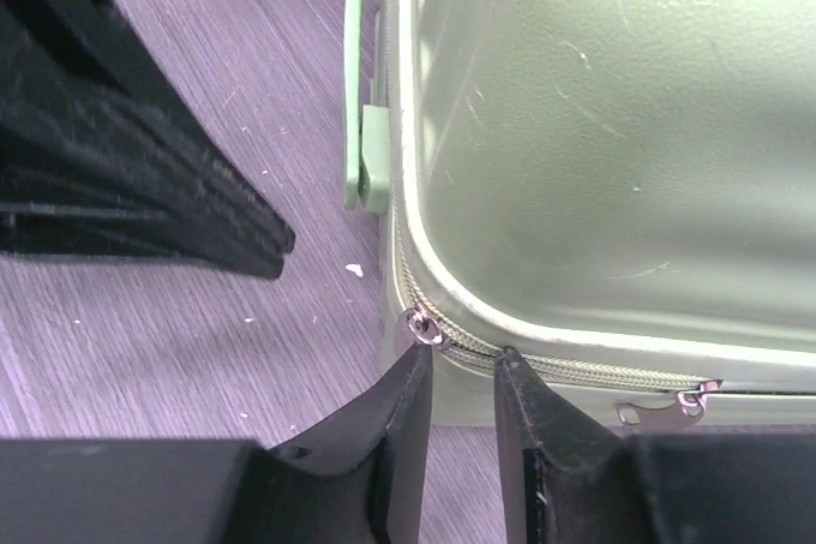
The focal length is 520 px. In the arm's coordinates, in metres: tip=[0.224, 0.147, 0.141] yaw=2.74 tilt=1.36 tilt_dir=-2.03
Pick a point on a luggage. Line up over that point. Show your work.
Luggage: at (679, 174)
Where the gripper would land: (459, 357)
Offset right in the image ~ 0.024 m
Offset up in the image ~ 0.012 m
Image right, in the arm's axes = (cos(yaw), sin(yaw)) = (cos(2.74), sin(2.74)) = (-0.920, 0.391)
Image up, in the arm's axes = (-sin(yaw), cos(yaw)) = (-0.391, -0.920)
Move = offset right * image right + offset up * image up = 0.024 * (-0.920, 0.391) + 0.012 * (-0.391, -0.920) = (-0.027, -0.002) m
Target = tip + move = (0.224, 0.147) + (-0.027, -0.002) = (0.197, 0.145) m
Length of the move = sqrt((-0.027)**2 + (-0.002)**2) = 0.027 m
Lined up before the move (within 0.02 m)? 0.027 >= 0.02, so no
